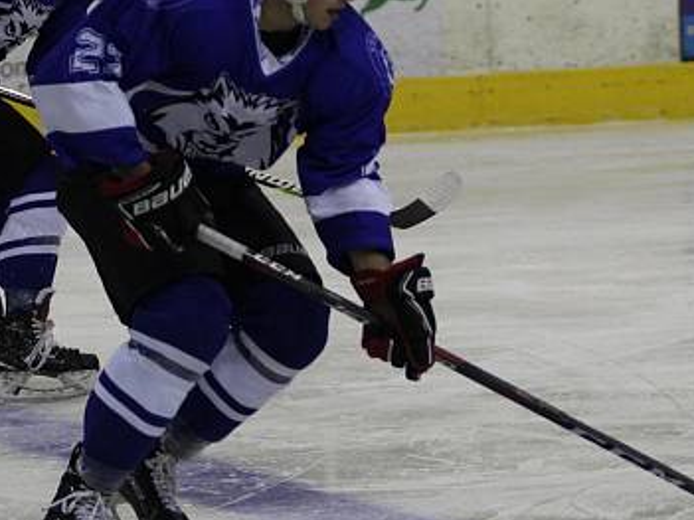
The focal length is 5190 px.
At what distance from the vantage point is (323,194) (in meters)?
6.20

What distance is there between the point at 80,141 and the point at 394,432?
7.52 ft

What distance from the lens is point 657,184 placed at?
51.0 feet

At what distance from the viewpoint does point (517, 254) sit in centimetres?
1275

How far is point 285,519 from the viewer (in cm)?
693

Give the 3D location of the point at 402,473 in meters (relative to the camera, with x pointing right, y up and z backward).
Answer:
(0.08, -0.31, -7.54)

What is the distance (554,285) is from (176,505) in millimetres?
5055

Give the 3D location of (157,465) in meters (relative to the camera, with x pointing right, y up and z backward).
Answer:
(-0.24, -0.26, -6.55)

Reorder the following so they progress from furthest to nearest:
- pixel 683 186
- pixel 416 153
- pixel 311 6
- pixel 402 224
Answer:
pixel 416 153, pixel 683 186, pixel 402 224, pixel 311 6

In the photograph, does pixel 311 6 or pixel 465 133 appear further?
pixel 465 133

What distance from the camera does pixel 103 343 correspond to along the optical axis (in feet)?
34.3

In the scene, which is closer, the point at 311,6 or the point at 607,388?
the point at 311,6

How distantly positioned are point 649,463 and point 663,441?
181 cm

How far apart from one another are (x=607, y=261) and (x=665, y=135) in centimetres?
665

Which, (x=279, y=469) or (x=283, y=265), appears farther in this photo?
(x=279, y=469)

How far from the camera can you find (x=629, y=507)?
6928 millimetres

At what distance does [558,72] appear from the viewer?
20.1 m

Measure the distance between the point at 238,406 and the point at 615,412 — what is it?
204 cm

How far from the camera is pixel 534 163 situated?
1725 centimetres

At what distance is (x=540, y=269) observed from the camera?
1211 cm

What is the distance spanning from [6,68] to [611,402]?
10.4m

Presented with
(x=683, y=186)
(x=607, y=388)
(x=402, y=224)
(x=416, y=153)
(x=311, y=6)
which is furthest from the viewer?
(x=416, y=153)

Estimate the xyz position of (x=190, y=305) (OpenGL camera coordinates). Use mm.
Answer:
(-182, -53, -6046)
